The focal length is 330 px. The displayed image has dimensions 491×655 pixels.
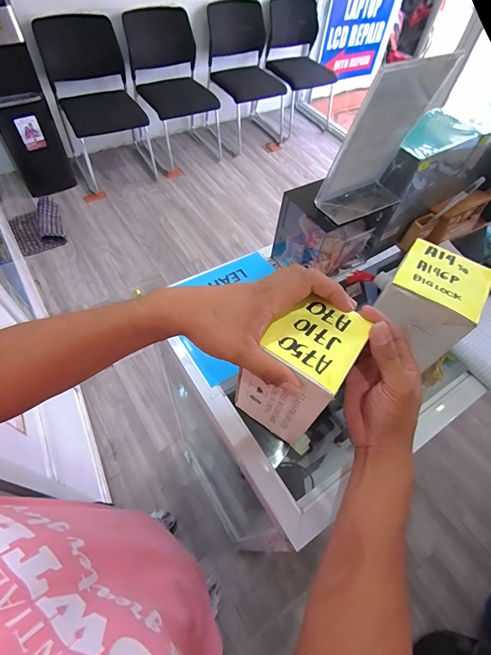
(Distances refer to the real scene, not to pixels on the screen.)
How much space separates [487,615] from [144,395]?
1.476 metres

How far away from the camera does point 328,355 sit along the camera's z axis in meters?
0.301

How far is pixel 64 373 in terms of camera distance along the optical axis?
0.319 meters

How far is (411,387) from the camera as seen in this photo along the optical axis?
306 millimetres

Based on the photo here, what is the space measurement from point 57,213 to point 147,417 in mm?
1487

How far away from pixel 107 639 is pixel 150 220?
2174mm

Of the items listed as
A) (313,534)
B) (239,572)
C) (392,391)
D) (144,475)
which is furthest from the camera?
(144,475)

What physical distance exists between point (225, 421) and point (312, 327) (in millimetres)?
191

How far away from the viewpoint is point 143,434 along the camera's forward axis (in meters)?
1.415

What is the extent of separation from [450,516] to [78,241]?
2.258m

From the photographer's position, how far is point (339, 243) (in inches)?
20.01

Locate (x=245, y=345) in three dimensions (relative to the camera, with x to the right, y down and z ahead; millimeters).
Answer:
(0, 16, 287)

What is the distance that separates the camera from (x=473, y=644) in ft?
3.035

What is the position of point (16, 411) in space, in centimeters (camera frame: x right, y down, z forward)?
(-23.4, 8.6, 33.7)

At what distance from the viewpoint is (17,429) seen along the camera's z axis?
710 mm

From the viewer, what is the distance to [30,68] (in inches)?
66.24

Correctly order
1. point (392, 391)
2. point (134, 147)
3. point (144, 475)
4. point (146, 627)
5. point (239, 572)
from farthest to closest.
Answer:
1. point (134, 147)
2. point (144, 475)
3. point (239, 572)
4. point (392, 391)
5. point (146, 627)

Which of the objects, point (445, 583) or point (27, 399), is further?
point (445, 583)

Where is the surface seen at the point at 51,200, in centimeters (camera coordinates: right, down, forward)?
(-121.3, -79.1, 206.6)

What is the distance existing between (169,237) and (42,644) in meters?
2.211

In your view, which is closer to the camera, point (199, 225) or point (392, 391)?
point (392, 391)

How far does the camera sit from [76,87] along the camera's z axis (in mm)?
2071

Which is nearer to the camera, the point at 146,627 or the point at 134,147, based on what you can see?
the point at 146,627
